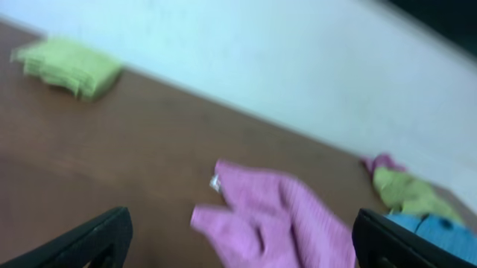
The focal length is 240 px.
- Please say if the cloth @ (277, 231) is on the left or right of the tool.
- Should be right.
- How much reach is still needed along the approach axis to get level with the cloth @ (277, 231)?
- 17.9 centimetres.
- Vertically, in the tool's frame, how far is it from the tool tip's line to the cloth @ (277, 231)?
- Nudge it 20.5 centimetres down.
